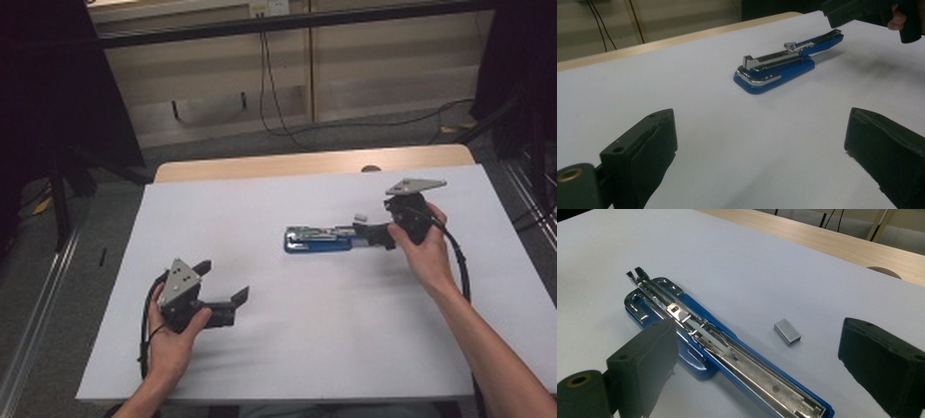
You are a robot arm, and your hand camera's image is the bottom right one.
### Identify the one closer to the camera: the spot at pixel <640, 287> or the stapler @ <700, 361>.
stapler @ <700, 361>

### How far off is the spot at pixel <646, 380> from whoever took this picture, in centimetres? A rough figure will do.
6

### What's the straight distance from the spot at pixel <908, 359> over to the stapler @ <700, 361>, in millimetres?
129

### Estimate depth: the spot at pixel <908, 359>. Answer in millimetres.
61

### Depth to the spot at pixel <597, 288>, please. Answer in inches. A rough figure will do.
9

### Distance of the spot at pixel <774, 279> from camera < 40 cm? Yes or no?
yes

